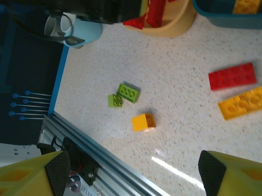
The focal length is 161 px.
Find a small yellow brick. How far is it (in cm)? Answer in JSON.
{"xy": [143, 121], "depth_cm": 33.9}
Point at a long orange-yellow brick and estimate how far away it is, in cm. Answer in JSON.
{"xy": [241, 103], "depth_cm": 24.1}
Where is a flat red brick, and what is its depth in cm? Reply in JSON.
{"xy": [232, 75], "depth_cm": 25.4}
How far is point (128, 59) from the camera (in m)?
0.428
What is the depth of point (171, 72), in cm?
34.4
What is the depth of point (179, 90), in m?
0.329
